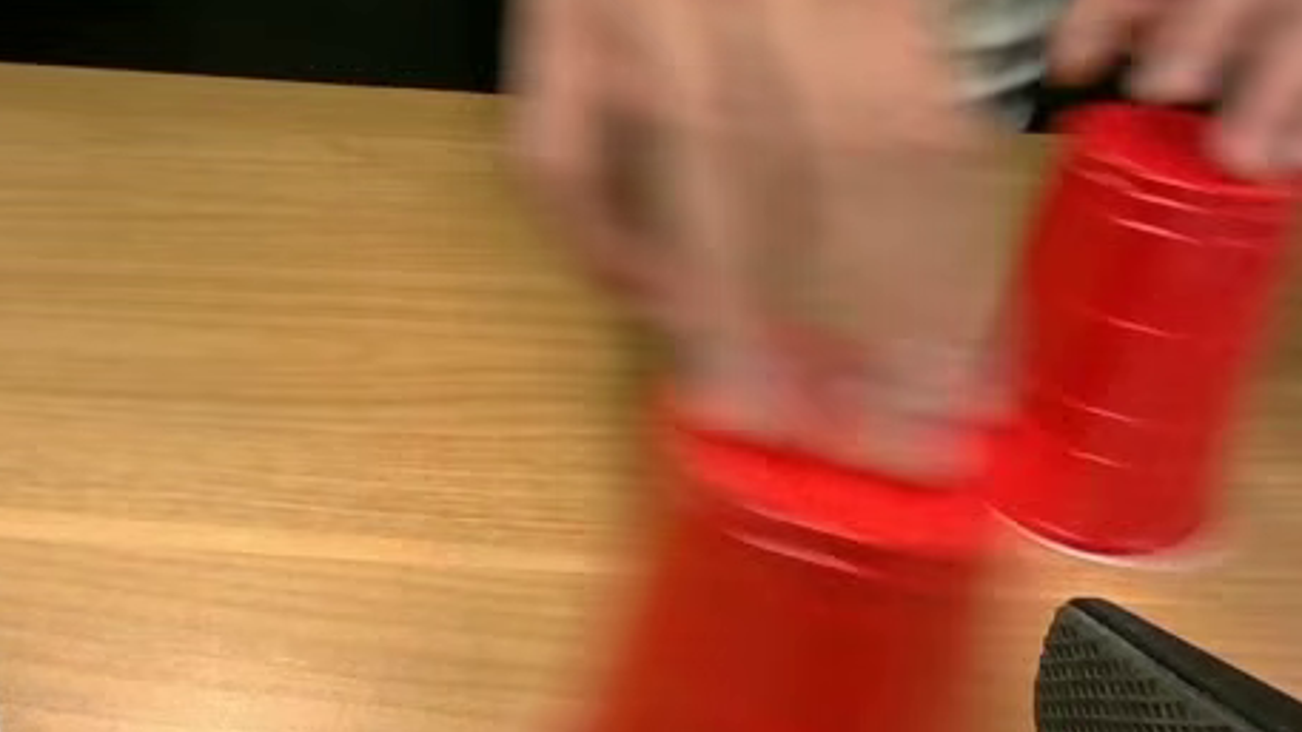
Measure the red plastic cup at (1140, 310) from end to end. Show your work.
Real span ≈ 13.0 cm
Endpoints: (1068, 545), (1201, 118)
Span in pixels = sqrt((1201 - 1068)^2 + (545 - 118)^2) = 447 px
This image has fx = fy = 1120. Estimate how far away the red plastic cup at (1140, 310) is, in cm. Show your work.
Depth = focal length * real span / span in pixels = 1120 * 13.0 / 447 = 32.6 cm
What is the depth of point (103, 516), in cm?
31.9
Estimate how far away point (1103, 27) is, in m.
0.335
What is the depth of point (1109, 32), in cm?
33.5
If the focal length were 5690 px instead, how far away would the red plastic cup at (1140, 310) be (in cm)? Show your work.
Depth = focal length * real span / span in pixels = 5690 * 13.0 / 447 = 165.5 cm
